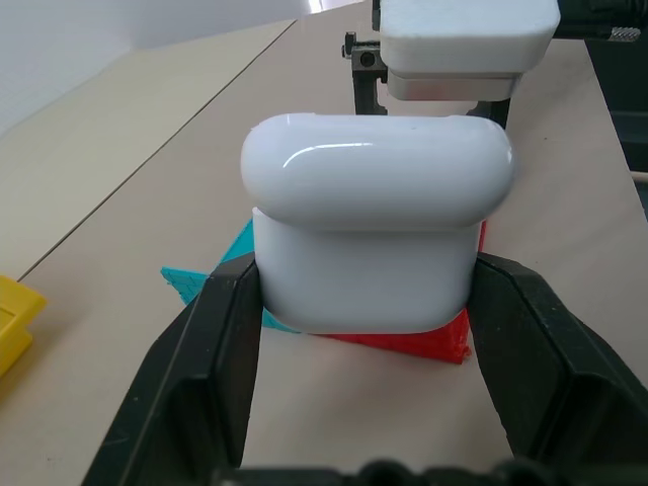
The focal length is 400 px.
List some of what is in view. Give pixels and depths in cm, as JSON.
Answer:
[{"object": "case", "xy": [376, 222], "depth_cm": 7.1}]

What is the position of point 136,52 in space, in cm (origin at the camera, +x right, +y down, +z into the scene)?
(-38.7, -39.7, 81.0)

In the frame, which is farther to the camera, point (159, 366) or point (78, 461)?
point (78, 461)

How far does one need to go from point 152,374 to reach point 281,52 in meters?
0.55

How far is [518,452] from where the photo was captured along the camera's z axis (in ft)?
0.23

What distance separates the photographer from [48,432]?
0.587 feet

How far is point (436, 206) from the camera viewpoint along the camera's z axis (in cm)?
6.9

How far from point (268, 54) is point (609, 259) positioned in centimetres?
49.7

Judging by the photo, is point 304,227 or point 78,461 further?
point 78,461

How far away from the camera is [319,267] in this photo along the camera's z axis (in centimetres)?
8.4

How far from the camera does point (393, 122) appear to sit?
0.07 metres

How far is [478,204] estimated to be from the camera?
2.72 inches

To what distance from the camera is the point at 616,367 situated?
0.06 metres

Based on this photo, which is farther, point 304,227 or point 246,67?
point 246,67

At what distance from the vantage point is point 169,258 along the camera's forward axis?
0.827 ft

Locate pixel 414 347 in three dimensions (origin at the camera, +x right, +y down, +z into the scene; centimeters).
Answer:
(3.5, 4.0, 15.6)

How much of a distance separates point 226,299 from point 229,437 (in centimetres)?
2.3

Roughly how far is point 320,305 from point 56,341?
0.21m
